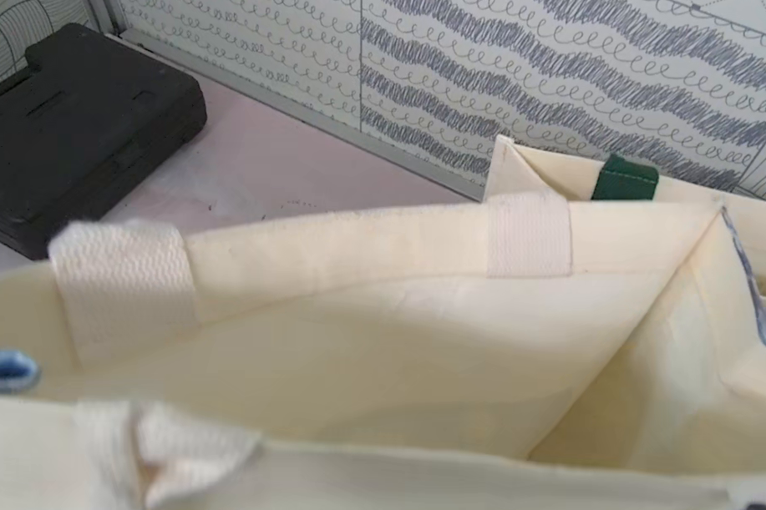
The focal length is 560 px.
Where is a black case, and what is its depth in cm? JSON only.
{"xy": [32, 159], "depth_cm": 52.2}
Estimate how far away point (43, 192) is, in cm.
50.2
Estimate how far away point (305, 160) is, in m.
0.652
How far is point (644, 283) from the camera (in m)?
0.224
